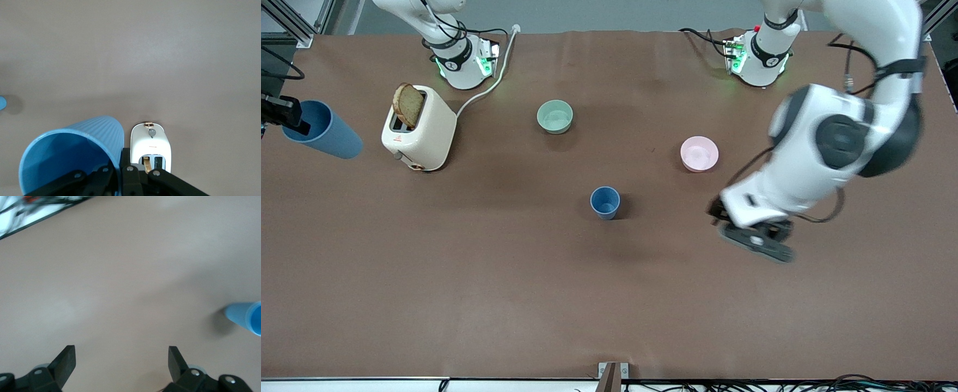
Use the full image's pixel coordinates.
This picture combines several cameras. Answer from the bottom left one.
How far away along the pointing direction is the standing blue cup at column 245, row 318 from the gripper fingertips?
about 21.0 centimetres

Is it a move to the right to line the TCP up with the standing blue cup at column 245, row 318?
yes

